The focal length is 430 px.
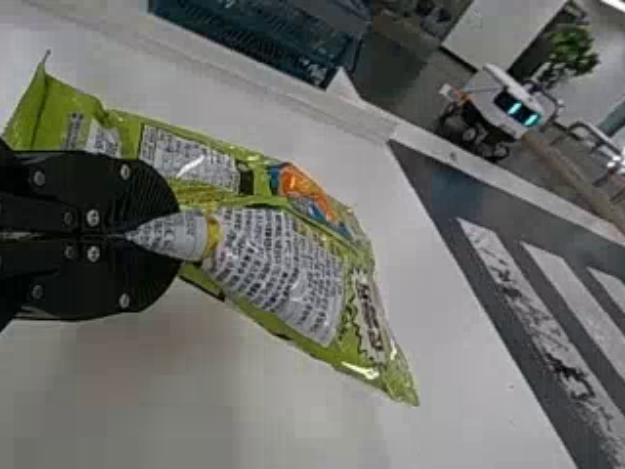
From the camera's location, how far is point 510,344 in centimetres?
207.2

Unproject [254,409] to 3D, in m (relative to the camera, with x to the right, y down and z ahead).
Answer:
(-0.038, 0.115, 0.278)

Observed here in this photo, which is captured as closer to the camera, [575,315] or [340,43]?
[340,43]

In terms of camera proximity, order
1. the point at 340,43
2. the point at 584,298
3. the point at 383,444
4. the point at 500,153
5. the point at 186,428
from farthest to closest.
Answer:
1. the point at 500,153
2. the point at 584,298
3. the point at 340,43
4. the point at 383,444
5. the point at 186,428

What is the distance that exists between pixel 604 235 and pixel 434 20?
6.335m

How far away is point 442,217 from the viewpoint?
2.737 metres

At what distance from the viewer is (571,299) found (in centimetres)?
292.9

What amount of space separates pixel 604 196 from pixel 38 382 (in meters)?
7.433

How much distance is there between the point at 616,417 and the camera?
211.5cm

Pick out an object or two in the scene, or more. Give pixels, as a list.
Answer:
- green bag [280, 274]

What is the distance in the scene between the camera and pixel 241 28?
0.639m

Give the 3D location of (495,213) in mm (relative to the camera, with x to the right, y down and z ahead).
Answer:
(1449, -163, 3373)

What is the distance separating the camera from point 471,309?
51.2 cm

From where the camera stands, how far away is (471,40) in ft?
31.133

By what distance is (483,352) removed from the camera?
461mm

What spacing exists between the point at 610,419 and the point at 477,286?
0.871 m

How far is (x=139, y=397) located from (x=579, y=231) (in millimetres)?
5074

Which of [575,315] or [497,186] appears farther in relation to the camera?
[497,186]
